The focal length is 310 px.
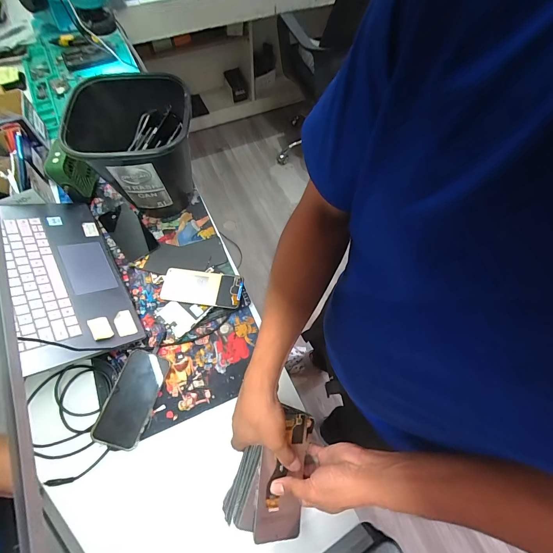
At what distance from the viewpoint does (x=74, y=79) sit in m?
0.891

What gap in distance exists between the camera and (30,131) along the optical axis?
0.692 metres

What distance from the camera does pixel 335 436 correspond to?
3.630ft

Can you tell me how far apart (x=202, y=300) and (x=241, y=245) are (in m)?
1.214

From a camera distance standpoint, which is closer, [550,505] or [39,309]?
[550,505]

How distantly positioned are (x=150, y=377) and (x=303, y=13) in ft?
5.485

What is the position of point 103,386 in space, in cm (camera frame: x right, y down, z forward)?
(-30.3, 19.3, 53.6)

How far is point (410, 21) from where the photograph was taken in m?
0.181

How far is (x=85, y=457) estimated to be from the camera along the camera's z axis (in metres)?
0.491

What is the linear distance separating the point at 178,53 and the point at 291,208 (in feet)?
3.152

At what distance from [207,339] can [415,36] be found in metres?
0.525

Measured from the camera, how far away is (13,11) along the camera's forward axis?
97.0cm

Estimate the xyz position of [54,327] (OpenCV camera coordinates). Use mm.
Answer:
(-364, 84, 501)

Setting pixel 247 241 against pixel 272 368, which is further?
pixel 247 241

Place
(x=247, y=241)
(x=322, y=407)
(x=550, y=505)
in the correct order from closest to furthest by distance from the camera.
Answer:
1. (x=550, y=505)
2. (x=322, y=407)
3. (x=247, y=241)

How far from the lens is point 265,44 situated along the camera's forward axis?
175.8 cm

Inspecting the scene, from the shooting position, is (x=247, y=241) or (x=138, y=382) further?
(x=247, y=241)

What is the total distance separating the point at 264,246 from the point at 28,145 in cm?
125.3

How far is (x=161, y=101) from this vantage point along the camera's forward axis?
0.605 metres

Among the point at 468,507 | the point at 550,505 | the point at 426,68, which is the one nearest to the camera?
the point at 426,68

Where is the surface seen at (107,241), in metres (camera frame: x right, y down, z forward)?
(-0.362, -0.074, 0.657)

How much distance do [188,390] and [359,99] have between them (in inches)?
19.94

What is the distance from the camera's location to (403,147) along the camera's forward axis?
21.0 centimetres
